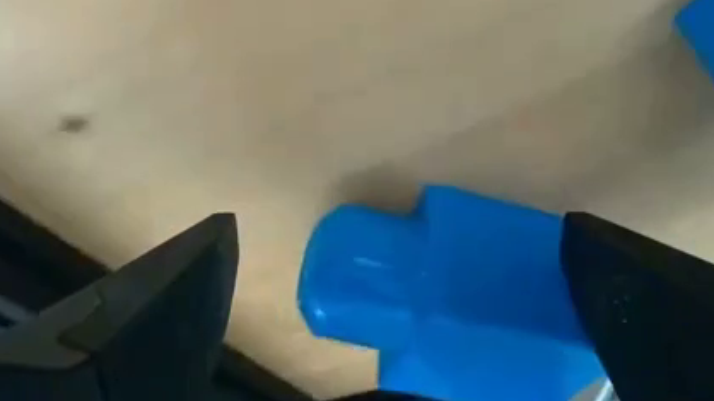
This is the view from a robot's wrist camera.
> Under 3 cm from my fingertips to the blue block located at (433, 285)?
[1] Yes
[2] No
[1]
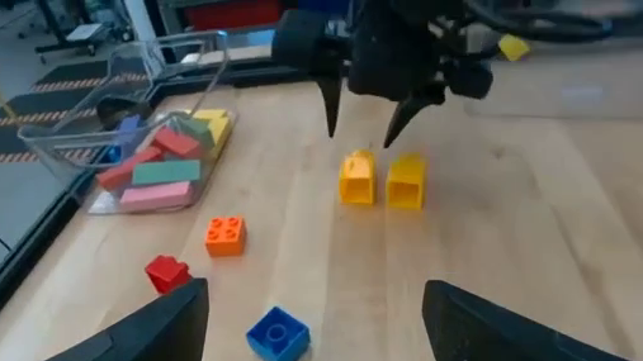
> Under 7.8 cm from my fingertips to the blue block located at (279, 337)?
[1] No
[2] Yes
[1]
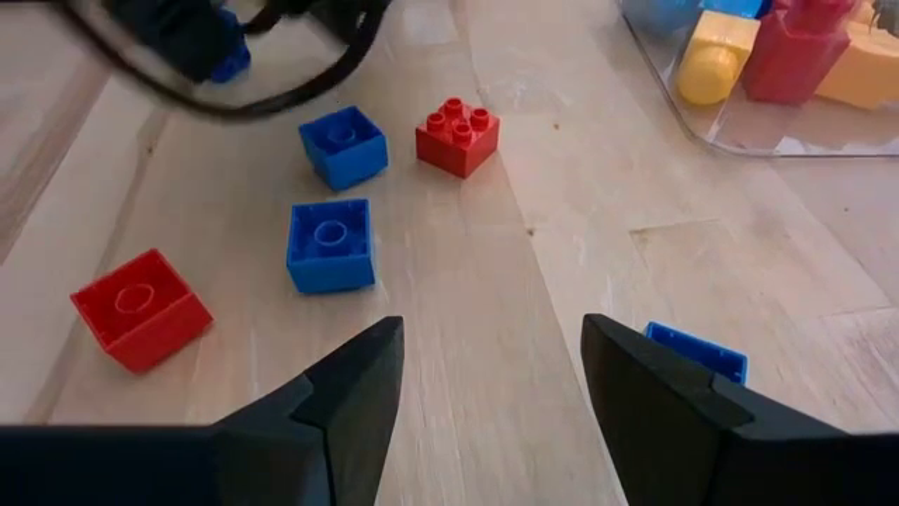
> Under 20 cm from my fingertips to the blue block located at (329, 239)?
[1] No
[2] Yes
[2]
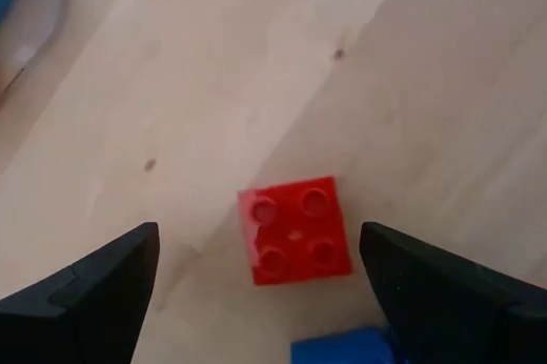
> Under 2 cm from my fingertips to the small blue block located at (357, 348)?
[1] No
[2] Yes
[1]
